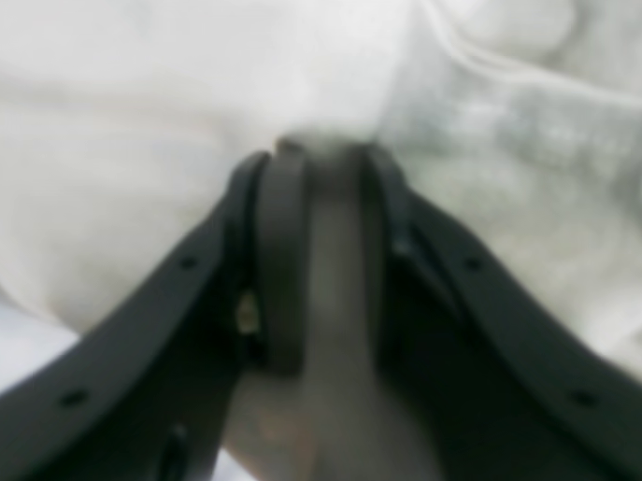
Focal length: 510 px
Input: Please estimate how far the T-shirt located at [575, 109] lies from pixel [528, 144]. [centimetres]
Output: 1.2 cm.
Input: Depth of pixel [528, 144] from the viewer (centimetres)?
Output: 11.2 cm.
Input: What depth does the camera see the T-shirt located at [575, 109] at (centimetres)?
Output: 10.7 cm.
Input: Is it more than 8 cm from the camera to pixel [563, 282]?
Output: Yes.
